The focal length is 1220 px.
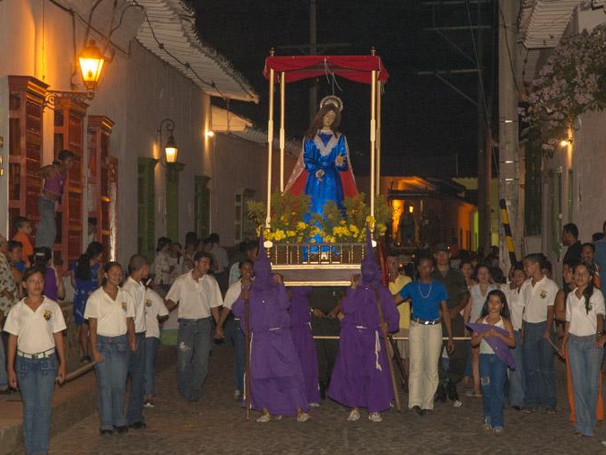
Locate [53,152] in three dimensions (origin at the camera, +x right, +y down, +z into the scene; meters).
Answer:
(-3.37, -1.02, 16.60)

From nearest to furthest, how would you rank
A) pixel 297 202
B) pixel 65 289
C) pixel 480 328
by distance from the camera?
pixel 480 328
pixel 297 202
pixel 65 289

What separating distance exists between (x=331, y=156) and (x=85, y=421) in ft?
14.8

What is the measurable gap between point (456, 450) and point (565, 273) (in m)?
3.47

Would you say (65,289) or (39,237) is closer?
(39,237)

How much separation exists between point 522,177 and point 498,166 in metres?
14.4

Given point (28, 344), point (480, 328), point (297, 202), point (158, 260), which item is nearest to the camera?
point (28, 344)

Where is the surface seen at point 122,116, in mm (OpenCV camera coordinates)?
(-3101, -1909, 21106)

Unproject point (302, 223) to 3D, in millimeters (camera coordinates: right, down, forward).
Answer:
(-5, -42, 14451)

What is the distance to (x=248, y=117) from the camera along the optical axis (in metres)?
35.0

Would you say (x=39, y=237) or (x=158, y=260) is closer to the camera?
(x=39, y=237)

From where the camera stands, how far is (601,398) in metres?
13.1

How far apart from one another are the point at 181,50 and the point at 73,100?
298 inches

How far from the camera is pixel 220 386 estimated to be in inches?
647

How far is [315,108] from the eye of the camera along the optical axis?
114 ft

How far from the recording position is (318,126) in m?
15.6

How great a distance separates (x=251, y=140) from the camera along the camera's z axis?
36.3 metres

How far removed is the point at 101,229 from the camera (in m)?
19.6

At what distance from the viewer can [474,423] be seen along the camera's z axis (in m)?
12.9

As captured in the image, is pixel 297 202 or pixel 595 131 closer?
pixel 297 202

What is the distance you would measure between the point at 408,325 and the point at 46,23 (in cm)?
611

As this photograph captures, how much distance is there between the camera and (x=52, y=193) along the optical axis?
1513 cm

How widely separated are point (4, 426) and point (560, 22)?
15.9m
